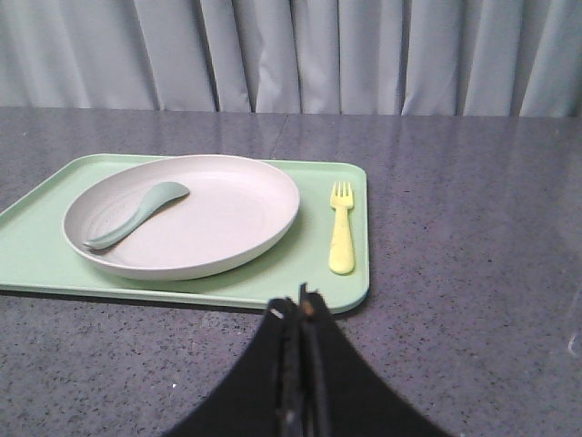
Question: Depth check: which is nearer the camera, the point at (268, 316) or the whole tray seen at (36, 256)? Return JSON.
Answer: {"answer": "point at (268, 316)"}

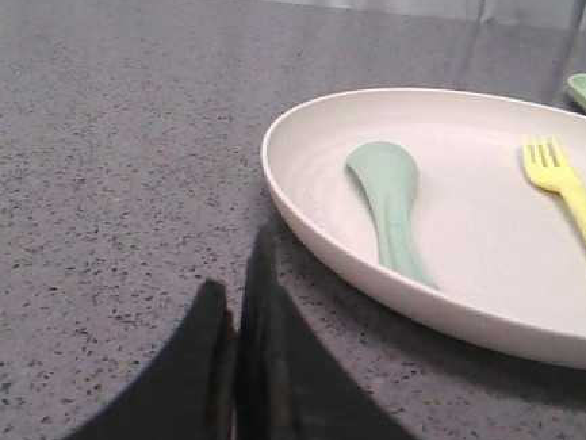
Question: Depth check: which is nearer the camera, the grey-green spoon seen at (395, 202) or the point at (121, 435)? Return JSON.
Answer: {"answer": "point at (121, 435)"}

